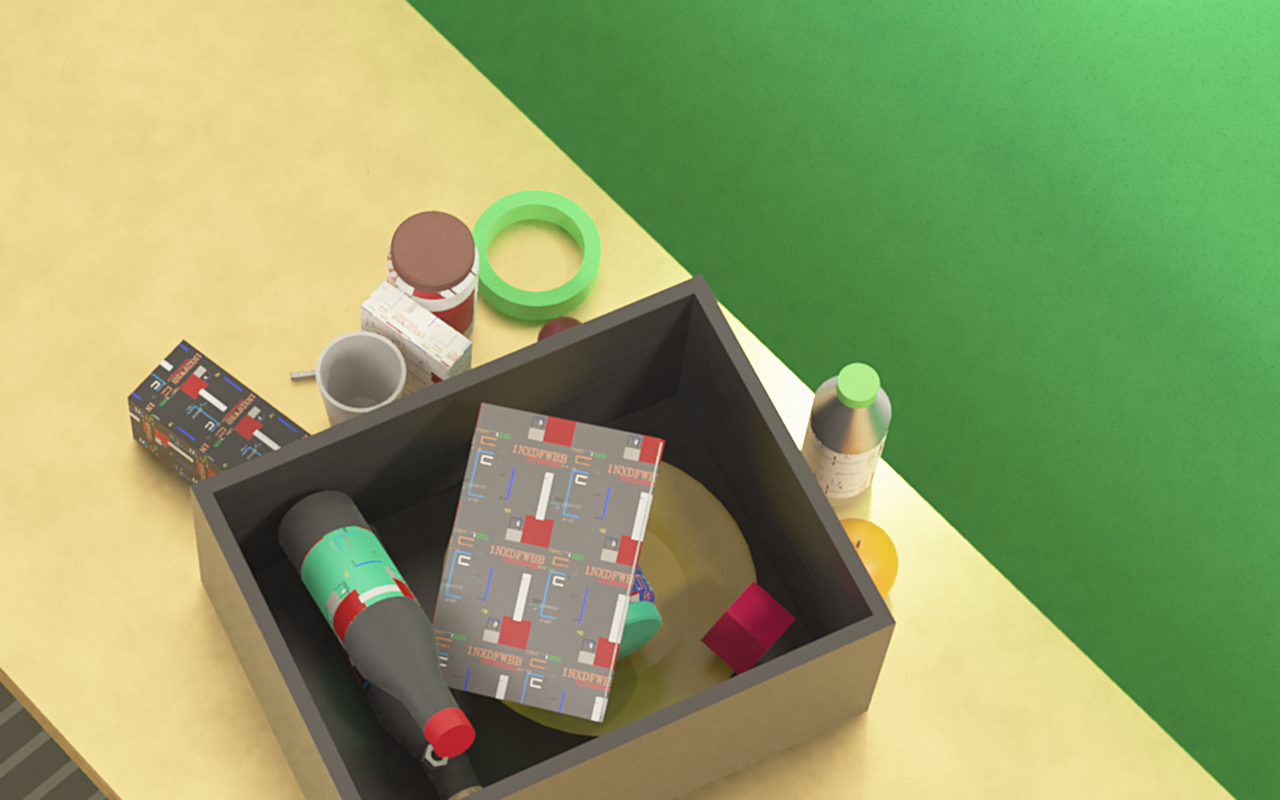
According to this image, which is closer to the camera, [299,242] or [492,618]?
[492,618]

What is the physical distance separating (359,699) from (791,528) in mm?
338

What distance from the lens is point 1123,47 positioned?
8.865ft

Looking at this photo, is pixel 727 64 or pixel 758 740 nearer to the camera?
pixel 758 740

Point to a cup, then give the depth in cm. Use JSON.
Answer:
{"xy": [359, 375], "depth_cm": 276.6}

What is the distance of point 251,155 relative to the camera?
288.2 cm

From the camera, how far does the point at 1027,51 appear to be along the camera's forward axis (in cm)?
281.4

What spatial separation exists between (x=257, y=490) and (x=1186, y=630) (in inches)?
39.16

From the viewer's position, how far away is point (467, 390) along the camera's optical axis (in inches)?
103.23

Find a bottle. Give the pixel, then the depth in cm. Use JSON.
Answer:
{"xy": [847, 433], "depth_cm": 267.9}

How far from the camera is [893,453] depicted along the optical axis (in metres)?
3.488

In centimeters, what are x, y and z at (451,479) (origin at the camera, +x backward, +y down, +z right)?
(-274.7, 5.9, -14.0)

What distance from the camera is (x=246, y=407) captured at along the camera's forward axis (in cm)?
270.7

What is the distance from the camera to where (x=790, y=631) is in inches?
107.53

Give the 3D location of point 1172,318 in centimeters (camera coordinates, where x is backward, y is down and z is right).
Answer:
(-290.4, -6.4, 41.8)

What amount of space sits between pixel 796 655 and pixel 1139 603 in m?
0.811

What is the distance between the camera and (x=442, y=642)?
2.586 metres

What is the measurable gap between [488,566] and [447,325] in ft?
0.733

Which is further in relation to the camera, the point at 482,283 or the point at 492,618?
the point at 482,283
